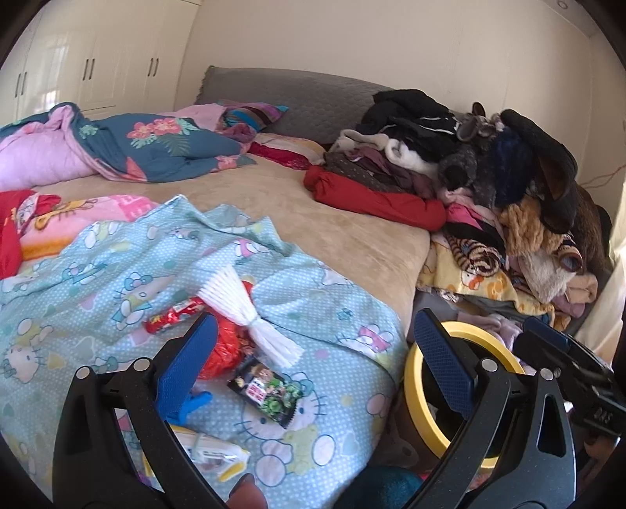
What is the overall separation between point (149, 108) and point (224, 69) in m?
1.11

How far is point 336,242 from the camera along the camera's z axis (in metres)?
0.59

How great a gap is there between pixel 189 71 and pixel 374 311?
3047mm

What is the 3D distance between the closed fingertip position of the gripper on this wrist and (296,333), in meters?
0.20

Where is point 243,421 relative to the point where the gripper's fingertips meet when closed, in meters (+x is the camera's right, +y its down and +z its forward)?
(-0.069, 0.137, 0.058)

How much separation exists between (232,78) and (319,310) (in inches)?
81.22

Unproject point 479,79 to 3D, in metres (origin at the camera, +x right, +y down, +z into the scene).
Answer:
(1.116, -1.135, 1.011)

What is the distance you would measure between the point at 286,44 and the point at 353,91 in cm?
86.0

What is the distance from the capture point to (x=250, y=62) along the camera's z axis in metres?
1.63

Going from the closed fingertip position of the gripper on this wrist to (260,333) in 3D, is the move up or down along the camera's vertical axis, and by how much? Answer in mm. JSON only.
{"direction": "down", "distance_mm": 62}

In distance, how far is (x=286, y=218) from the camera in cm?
63.6

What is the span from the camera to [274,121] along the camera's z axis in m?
1.50

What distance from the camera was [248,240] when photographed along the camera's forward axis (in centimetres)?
44.2

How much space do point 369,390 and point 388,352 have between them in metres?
0.06

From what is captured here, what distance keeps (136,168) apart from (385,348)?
0.85m

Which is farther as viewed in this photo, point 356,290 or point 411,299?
point 411,299

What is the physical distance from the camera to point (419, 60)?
1145 millimetres

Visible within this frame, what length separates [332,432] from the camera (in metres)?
0.20

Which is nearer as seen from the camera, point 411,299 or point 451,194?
point 411,299

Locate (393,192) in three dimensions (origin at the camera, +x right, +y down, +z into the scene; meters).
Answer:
(0.301, -0.210, 0.846)

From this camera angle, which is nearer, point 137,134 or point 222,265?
point 222,265

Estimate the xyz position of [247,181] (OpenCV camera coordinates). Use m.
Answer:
(-0.242, -0.250, 0.841)

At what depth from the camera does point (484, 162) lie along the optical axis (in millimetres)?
712

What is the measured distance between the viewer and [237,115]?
4.416 feet

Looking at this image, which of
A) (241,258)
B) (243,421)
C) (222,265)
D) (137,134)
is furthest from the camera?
(137,134)

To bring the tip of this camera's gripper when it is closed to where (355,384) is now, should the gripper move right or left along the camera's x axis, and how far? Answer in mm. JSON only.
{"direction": "right", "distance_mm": 53}

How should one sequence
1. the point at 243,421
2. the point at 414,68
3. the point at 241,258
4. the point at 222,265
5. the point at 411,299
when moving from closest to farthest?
the point at 243,421 < the point at 222,265 < the point at 241,258 < the point at 411,299 < the point at 414,68
